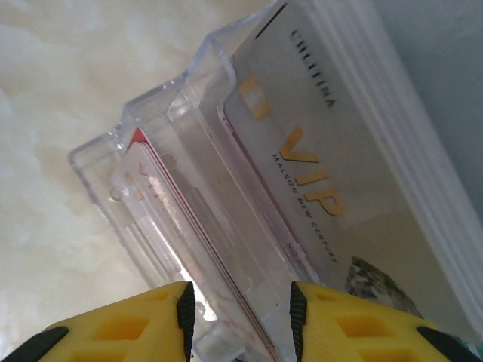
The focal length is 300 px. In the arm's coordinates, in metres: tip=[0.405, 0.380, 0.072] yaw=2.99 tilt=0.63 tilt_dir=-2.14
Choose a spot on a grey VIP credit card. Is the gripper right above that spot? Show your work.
Grey VIP credit card: pixel (317, 173)
Spot straight below the gripper: (210, 268)
Offset right in the image ≈ 0.014 m
Offset up in the image ≈ 0.036 m
Image right, in the arm's axes = (cos(yaw), sin(yaw)) = (cos(2.99), sin(2.99)) = (-0.989, 0.151)
Image up, in the arm's axes = (-sin(yaw), cos(yaw)) = (-0.151, -0.989)
Move = offset right × image right + offset up × image up = 0.014 × (-0.989, 0.151) + 0.036 × (-0.151, -0.989) = (-0.019, -0.033) m
Goal = tip + move = (0.405, 0.380) + (-0.019, -0.033) = (0.386, 0.347) m
Length of the move = √((-0.019)² + (-0.033)²) = 0.038 m
Lined up (within 0.02 m)? 0.038 ≥ 0.02, so no
